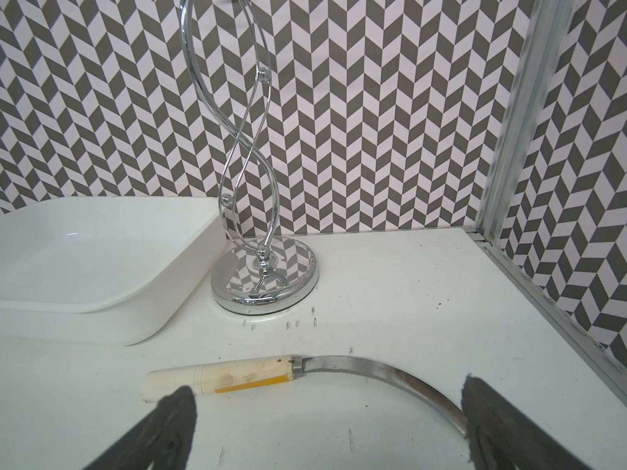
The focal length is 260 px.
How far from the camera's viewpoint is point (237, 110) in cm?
40.0

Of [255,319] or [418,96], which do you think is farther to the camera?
[418,96]

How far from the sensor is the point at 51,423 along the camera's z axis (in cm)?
20.0

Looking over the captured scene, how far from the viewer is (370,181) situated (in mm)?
451

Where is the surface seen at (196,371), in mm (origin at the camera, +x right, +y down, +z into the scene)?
(-100, 110, 219)

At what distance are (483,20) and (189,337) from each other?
515 millimetres

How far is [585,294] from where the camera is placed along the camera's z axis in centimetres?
31.3

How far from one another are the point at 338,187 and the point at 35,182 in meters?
0.519

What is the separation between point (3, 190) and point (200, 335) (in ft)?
1.591

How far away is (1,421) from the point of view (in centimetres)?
20.2

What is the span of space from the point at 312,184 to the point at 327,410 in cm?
32.2

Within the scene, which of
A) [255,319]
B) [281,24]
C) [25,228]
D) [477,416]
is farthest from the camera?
[25,228]

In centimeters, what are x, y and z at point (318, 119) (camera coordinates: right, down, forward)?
(0.7, -16.5, 41.0)

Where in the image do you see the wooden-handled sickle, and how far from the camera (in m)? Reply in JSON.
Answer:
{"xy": [242, 376], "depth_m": 0.218}

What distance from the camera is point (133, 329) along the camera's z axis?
0.256 meters

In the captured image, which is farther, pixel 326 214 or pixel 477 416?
pixel 326 214

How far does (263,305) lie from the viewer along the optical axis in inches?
11.57

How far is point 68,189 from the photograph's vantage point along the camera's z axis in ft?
1.462
